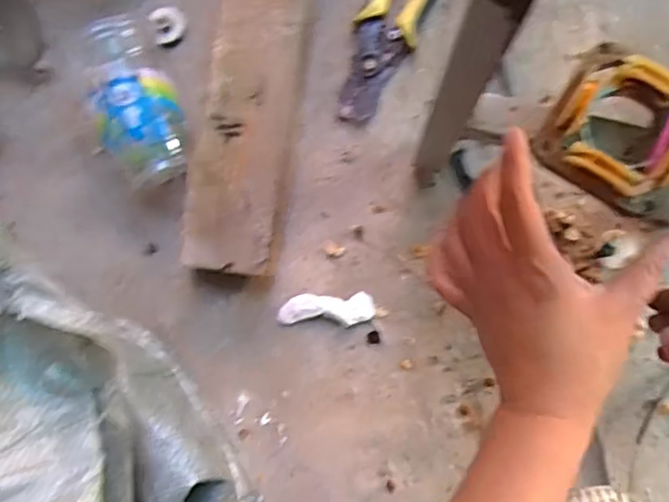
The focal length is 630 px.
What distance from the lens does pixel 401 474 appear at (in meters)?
0.515

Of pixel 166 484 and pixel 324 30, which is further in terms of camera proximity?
pixel 324 30

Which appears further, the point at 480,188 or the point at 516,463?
the point at 480,188

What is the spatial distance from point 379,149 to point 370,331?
151mm

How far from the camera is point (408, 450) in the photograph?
0.518 metres

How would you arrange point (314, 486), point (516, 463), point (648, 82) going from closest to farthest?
point (516, 463) < point (648, 82) < point (314, 486)

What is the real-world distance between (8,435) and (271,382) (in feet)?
0.676

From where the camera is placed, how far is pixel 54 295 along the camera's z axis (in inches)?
14.47

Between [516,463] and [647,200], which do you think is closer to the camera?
[516,463]

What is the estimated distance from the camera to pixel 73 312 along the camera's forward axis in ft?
1.208

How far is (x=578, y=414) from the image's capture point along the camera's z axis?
0.328 m

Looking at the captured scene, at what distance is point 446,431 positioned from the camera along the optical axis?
518mm

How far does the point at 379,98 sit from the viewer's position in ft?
1.707

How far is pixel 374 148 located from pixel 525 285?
0.227 meters

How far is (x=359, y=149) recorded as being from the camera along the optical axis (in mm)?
530

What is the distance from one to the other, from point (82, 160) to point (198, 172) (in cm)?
12.2

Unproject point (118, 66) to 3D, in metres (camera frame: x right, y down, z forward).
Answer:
(-0.158, -0.135, 0.469)

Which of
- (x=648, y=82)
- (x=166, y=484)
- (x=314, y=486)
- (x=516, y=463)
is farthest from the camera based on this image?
(x=314, y=486)

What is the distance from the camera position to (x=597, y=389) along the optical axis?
0.331 meters

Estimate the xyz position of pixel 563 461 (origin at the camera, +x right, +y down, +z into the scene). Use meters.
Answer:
(0.118, 0.109, 0.322)

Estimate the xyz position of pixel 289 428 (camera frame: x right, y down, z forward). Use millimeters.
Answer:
(-37, 148, 521)

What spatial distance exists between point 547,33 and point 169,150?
1.061 feet

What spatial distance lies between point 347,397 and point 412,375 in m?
0.057
